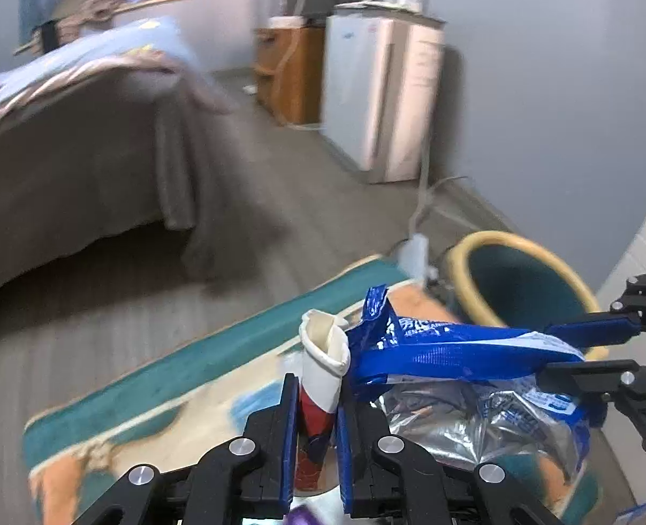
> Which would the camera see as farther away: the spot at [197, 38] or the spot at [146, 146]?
The spot at [197, 38].
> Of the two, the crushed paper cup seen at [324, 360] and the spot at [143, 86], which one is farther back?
The spot at [143, 86].
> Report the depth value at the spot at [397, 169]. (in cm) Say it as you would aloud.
One hundred ten centimetres.
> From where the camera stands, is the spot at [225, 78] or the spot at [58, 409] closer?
The spot at [58, 409].
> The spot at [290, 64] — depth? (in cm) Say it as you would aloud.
One hundred thirty-one centimetres.
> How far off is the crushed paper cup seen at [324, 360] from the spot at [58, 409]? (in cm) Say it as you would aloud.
Thirty-five centimetres.
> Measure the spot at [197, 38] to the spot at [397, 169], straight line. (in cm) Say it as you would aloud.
Two hundred fifty-one centimetres.
